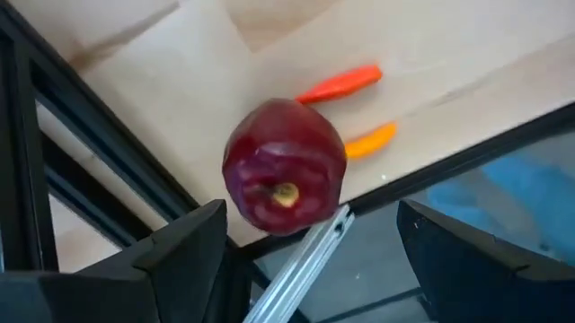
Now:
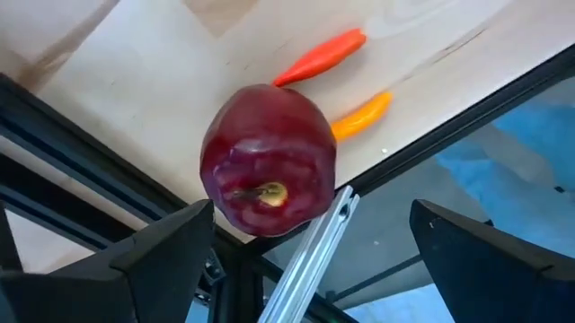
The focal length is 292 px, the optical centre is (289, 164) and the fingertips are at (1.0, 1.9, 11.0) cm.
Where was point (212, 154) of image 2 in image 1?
[238, 151]
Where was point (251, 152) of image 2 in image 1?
[274, 154]
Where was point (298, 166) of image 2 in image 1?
[313, 172]
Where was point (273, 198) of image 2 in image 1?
[285, 198]
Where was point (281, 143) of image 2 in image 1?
[301, 150]
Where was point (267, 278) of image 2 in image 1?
[255, 284]
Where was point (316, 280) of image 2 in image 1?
[303, 291]
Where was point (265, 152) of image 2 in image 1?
[286, 155]
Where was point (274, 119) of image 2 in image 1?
[297, 129]
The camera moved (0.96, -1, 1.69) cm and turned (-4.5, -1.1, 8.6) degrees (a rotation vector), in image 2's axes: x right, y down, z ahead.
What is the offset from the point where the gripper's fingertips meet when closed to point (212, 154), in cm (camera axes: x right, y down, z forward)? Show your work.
In image 1: (238, 151)
Lens distortion: small
With the camera's turn undone = (238, 151) rotated by (4.5, 1.1, -8.6) degrees = (240, 135)
Shift in x = 240 - 212 = 28 px
Pixels from centre = 240 - 289 = -49 px
Depth = (focal length * move right - pixels from centre * move ahead) / shift = (292 * 0.96 - (-49) * 1.69) / 28 = (280.32 - (-82.81)) / 28 = 363.13 / 28 = 13.0 cm
Right of the camera = (x - centre x) * depth / focal length = (212 - 289) * 13.0 / 292 = -3.4 cm
Down from the camera = (y - centre y) * depth / focal length = (154 - 164) * 13.0 / 292 = -0.4 cm
Offset = (right, down, depth) - fingertips = (-3.4, -0.4, 13.0) - (1.0, 1.9, 11.0) = (-4.4, -2.3, 2.0) cm
Between the fingers? no
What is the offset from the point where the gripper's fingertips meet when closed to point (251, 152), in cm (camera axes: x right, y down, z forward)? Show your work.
In image 1: (274, 154)
Lens distortion: small
With the camera's turn undone = (274, 154) rotated by (4.5, 1.1, -8.6) degrees = (276, 133)
Shift in x = 276 - 251 = 25 px
Pixels from centre = 276 - 289 = -13 px
Depth = (focal length * move right - pixels from centre * move ahead) / shift = (292 * 0.96 - (-13) * 1.69) / 25 = (280.32 - (-21.97)) / 25 = 302.29 / 25 = 12.1 cm
Right of the camera = (x - centre x) * depth / focal length = (251 - 289) * 12.1 / 292 = -1.6 cm
Down from the camera = (y - centre y) * depth / focal length = (152 - 164) * 12.1 / 292 = -0.5 cm
Offset = (right, down, depth) - fingertips = (-1.6, -0.5, 12.1) - (1.0, 1.9, 11.0) = (-2.6, -2.4, 1.1) cm
Between the fingers? no
